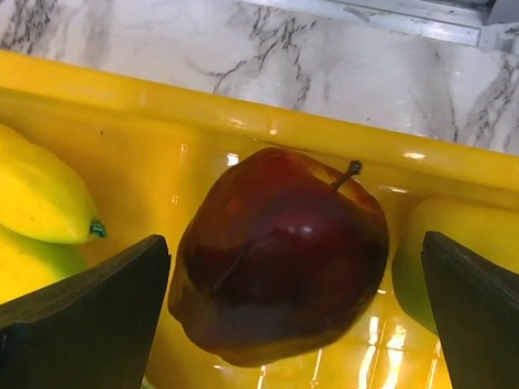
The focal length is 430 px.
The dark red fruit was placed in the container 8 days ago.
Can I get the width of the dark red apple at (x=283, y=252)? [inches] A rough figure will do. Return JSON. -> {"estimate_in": 3}
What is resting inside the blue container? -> The container is yellow rather than blue, and it holds several pieces of fruit.
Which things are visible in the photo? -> The photo shows a dark red fruit with a stem, yellow and green fruits, a yellow container, a marbled surface, a metallic strip and two dark gripper fingers.
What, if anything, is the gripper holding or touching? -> Nothing that can be clearly seen.
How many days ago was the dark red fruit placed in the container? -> The dark red fruit was placed in the container 8 days ago.
